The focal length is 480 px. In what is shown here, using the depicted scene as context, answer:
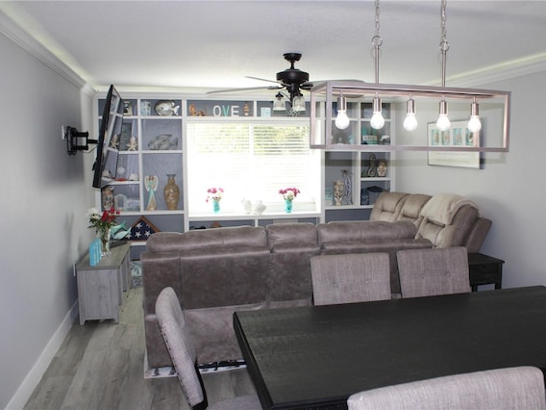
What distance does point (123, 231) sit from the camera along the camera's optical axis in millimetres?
5495

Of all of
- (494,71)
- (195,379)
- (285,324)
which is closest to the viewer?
(195,379)

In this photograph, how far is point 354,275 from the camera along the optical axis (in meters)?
2.87

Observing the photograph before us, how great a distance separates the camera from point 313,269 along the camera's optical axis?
9.34 ft

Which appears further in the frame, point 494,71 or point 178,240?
point 494,71

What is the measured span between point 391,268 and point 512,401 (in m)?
2.31

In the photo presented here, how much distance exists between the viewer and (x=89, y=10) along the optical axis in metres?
2.91

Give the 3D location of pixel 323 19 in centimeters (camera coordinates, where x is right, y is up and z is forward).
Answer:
(32, 118, 309)

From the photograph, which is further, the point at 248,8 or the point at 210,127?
the point at 210,127

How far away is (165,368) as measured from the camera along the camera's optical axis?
3.56m

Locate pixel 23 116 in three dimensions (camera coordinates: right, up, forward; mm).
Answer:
(-1706, 602, 3354)

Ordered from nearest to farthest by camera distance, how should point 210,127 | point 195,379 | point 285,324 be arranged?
1. point 195,379
2. point 285,324
3. point 210,127

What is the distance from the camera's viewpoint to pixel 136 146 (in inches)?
256

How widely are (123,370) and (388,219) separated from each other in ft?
13.0

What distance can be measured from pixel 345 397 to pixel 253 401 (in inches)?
24.9

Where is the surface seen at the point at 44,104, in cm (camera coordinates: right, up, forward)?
(-181, 80, 389)

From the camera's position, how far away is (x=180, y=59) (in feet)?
14.3

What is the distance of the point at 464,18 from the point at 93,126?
472cm

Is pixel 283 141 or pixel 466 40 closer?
pixel 466 40

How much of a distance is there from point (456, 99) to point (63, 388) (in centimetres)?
307

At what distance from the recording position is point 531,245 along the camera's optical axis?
4.49 m

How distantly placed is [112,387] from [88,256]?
1904 mm

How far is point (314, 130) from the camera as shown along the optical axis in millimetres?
2380
